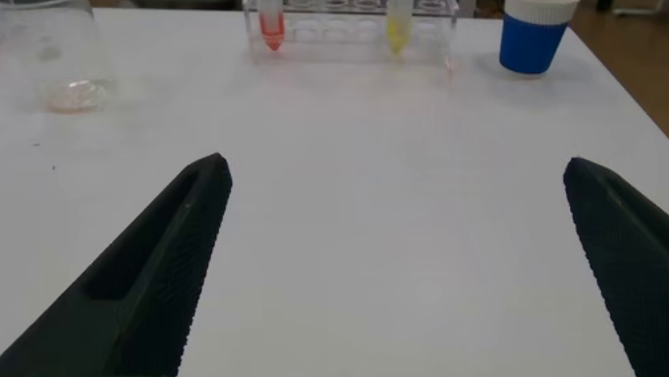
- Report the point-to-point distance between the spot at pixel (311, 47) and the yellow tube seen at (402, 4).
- Just about 0.120 m.
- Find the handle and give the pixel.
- I don't see a handle.
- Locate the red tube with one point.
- (269, 11)
